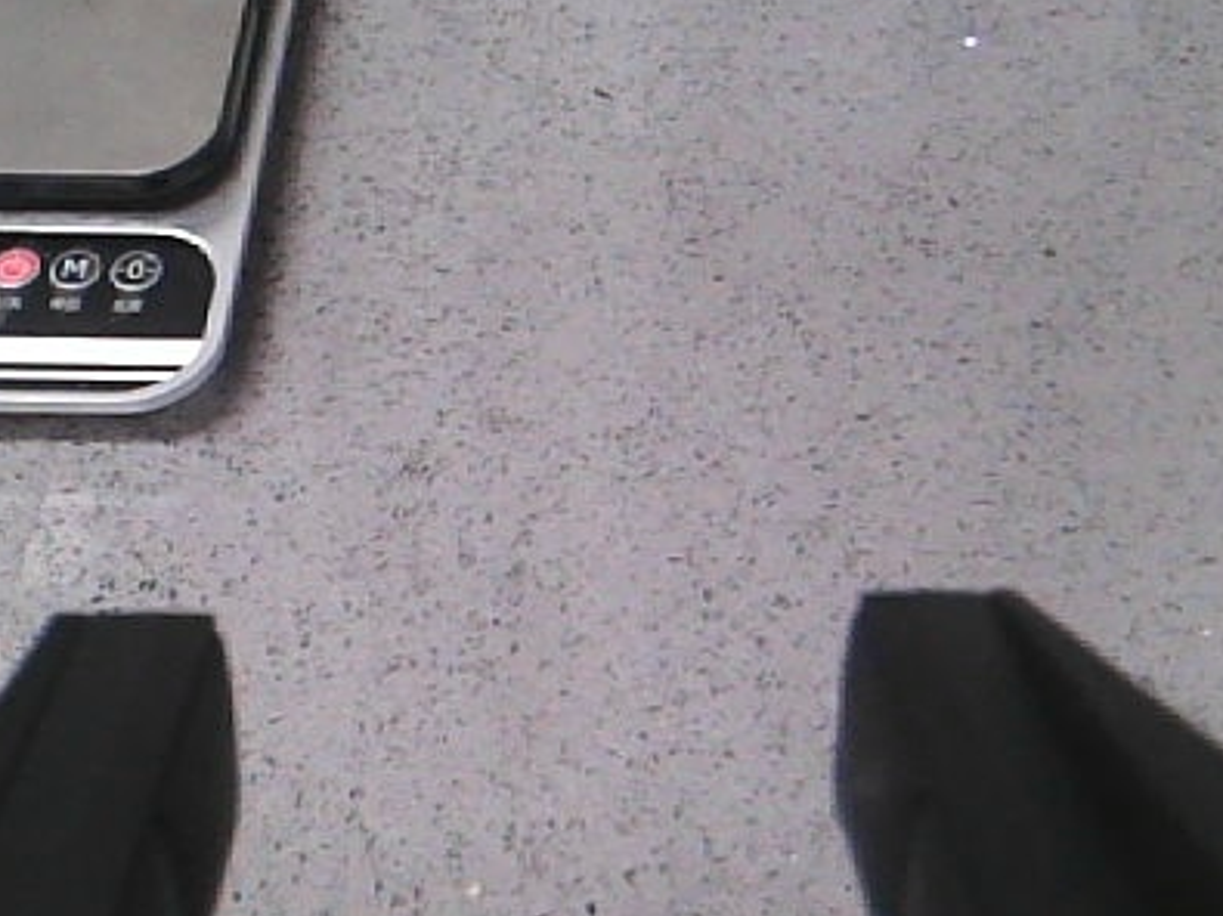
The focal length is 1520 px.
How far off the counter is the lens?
0.292 m.
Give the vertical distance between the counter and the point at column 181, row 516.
0.000 m.
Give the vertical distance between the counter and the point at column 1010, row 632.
0.198 m.
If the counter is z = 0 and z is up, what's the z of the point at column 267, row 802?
0.000 m.
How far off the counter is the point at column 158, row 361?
0.021 m.
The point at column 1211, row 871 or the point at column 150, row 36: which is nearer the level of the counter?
The point at column 150, row 36.
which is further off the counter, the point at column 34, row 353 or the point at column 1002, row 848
The point at column 1002, row 848.
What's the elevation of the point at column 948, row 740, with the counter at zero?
0.202 m.
